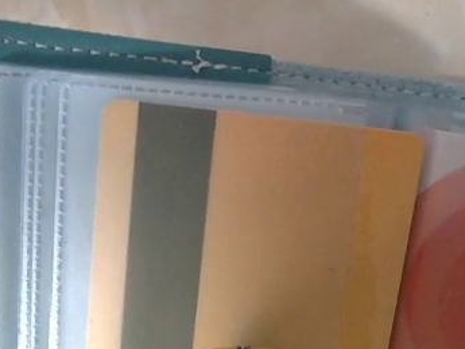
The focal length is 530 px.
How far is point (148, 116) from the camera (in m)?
0.091
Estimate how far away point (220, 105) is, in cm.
9.2
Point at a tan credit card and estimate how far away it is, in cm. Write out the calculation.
Pixel: (255, 231)
Opposite edges: (93, 247), (400, 270)
Size in the image = sqrt((400 - 93)^2 + (270 - 247)^2) = 308 px
Actual size ≈ 5.5 cm
Distance from the camera = focal length * actual size / size in the image = 530 * 5.5 / 308 = 9.5 cm
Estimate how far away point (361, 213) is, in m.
0.091
